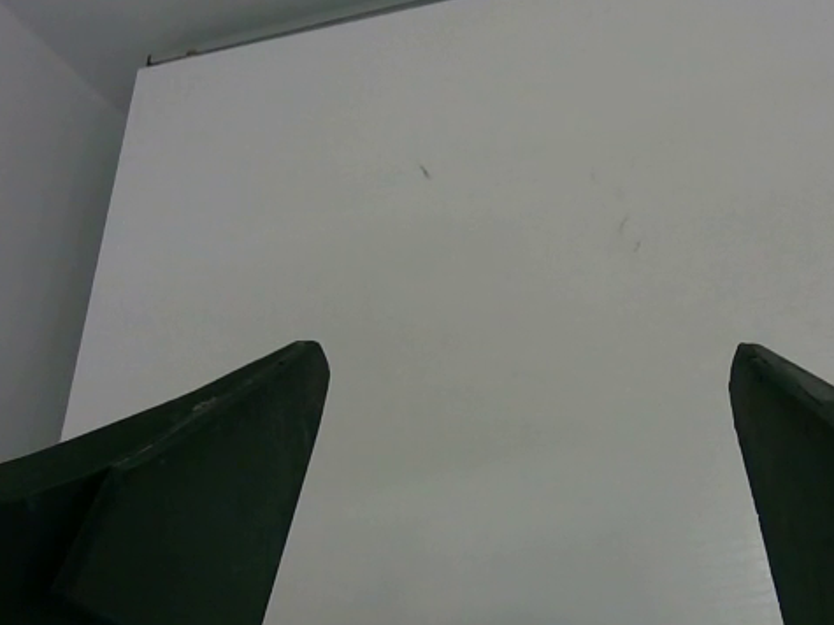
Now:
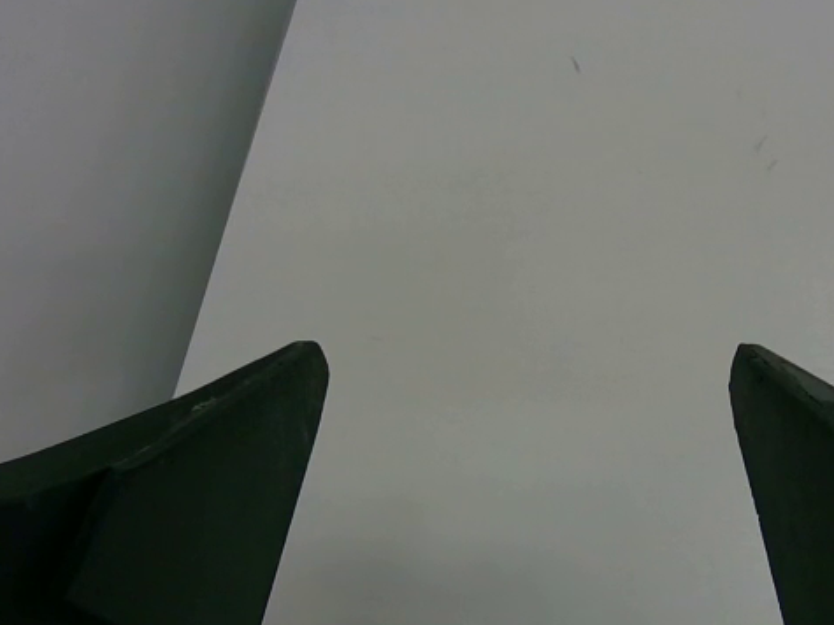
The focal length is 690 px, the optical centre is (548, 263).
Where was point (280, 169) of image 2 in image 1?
[122, 332]
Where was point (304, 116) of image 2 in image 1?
[144, 269]
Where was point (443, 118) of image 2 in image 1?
[294, 248]
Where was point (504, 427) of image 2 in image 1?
[403, 583]
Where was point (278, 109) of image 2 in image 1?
[114, 266]
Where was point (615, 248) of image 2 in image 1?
[492, 359]
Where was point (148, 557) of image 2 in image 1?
on the gripper
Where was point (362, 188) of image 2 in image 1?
[216, 339]
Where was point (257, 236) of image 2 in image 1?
[104, 413]
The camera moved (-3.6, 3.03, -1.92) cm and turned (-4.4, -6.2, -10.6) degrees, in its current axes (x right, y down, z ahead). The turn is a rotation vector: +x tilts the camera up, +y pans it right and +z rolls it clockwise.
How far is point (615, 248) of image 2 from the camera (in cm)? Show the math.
Match in image 1: (492, 359)
Lens distortion: small
Corrected for the turn = (492, 359) rotated by (4.4, 6.2, 10.6) degrees = (555, 300)
Disparity in x = 555 - 615 = -60 px
Pixels from centre = 555 - 548 = 7 px
Depth = (focal length * move right - pixels from centre * move ahead) / disparity = (690 * (-3.6) - 7 * (-1.92)) / (-60) = (-2484 - (-13.44)) / (-60) = -2470.56 / (-60) = 41.2 cm
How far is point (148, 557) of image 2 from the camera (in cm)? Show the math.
Match in image 1: it moves with the camera, so can't triangulate
Depth by eye ≈ 8.5 cm
